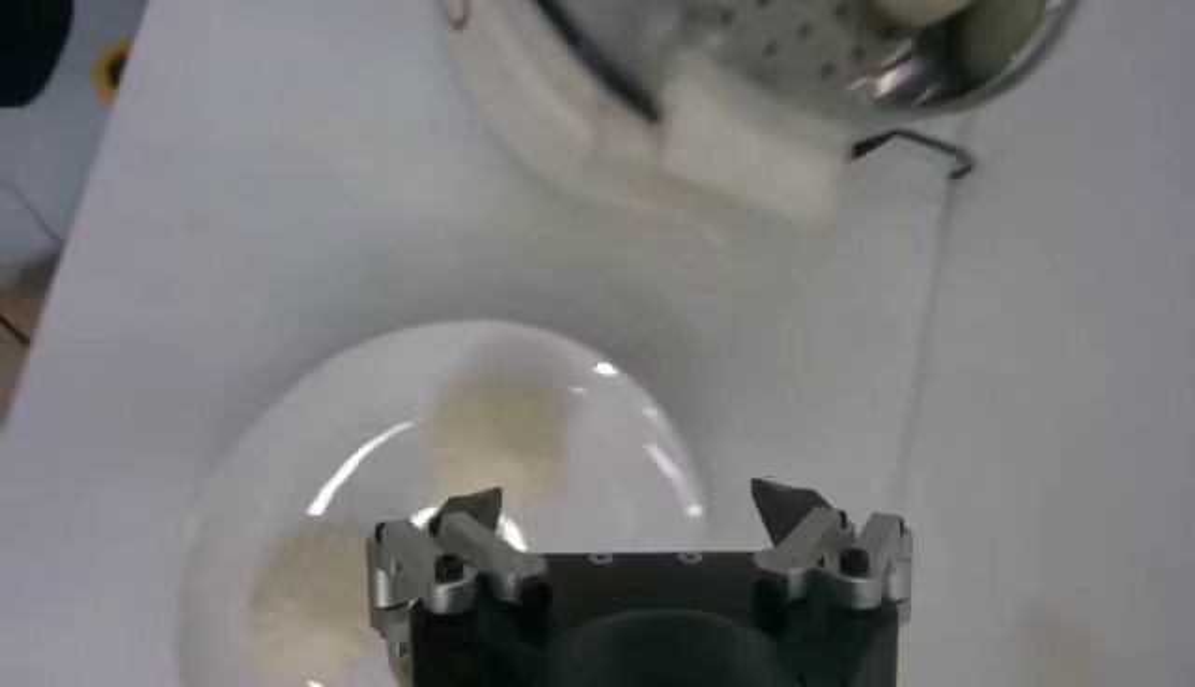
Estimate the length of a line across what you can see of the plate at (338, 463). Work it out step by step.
Actual size ≈ 29.5 cm
Edge pixels: (184, 577), (650, 399)
Size in the image = √((650 − 184)² + (577 − 399)²) = 499 px
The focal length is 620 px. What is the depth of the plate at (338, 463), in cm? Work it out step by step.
Depth = focal length × actual size ÷ size in the image = 620 × 29.5 ÷ 499 = 36.7 cm
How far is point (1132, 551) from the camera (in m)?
0.398
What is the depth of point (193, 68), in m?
0.340
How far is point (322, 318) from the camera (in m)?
0.362
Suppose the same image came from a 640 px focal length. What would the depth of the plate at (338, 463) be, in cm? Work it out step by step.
Depth = focal length × actual size ÷ size in the image = 640 × 29.5 ÷ 499 = 37.8 cm
